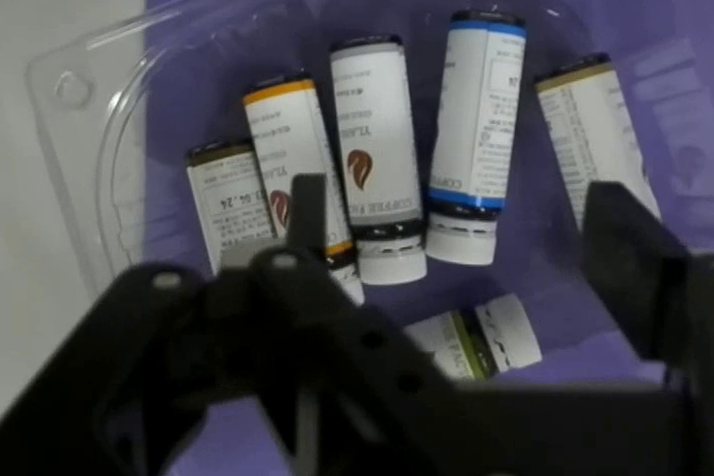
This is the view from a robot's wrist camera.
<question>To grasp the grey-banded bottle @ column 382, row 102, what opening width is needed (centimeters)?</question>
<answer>Roughly 2.3 cm.</answer>
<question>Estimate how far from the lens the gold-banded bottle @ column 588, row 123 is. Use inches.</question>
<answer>It's about 8.8 in away.</answer>
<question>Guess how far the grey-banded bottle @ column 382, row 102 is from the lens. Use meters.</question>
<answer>It's roughly 0.229 m from the lens.</answer>
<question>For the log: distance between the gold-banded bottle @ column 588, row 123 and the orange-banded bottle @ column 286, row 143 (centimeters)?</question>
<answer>I'd say 9.1 cm.</answer>
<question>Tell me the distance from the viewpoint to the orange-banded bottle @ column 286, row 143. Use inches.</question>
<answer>It's roughly 9.2 in from the lens.</answer>
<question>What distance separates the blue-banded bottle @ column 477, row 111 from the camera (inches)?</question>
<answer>It's roughly 8.9 in from the lens.</answer>
